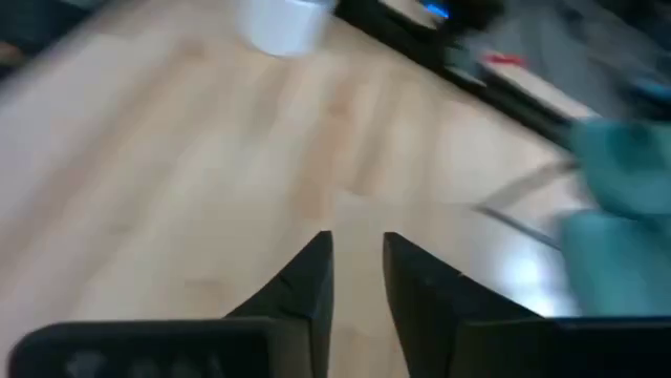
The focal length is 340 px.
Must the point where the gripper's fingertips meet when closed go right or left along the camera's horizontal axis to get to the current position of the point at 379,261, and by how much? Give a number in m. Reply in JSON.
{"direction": "right", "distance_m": 0.035}

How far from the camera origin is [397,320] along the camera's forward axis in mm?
91

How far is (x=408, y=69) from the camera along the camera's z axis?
534 millimetres

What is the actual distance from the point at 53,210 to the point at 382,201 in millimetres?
294

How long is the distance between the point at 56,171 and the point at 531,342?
328mm

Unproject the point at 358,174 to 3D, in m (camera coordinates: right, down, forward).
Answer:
(0.027, -0.014, 0.389)

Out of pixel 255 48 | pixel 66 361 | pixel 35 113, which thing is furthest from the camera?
pixel 255 48

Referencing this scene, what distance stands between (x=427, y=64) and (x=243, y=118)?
1.081 feet

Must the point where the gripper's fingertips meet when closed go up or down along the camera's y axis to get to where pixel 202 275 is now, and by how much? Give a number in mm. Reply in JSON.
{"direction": "down", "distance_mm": 52}

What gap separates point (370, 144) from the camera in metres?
0.420

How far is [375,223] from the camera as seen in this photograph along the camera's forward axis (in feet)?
1.206

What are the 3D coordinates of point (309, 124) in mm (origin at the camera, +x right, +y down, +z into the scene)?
(-28, -72, 396)

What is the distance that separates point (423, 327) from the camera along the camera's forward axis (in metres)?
0.074

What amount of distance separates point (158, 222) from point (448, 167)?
0.353 m

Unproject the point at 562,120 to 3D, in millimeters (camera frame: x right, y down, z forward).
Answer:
(432, -126, 641)

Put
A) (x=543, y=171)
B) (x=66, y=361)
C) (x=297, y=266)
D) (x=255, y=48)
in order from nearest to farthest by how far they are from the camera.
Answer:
(x=66, y=361) → (x=297, y=266) → (x=255, y=48) → (x=543, y=171)

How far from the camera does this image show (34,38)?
0.307 metres

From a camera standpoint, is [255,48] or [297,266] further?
[255,48]

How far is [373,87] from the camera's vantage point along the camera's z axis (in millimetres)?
477

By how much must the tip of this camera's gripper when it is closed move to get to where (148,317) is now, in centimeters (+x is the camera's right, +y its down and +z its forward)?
(-14.4, 7.5, 13.4)

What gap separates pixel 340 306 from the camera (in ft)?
1.006

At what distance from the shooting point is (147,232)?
27.0 cm

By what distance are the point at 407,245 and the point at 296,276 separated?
0.119 ft

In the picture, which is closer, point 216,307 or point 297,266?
point 297,266

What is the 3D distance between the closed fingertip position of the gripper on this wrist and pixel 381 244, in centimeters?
25.4

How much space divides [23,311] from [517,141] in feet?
2.077

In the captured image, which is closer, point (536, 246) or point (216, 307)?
point (216, 307)
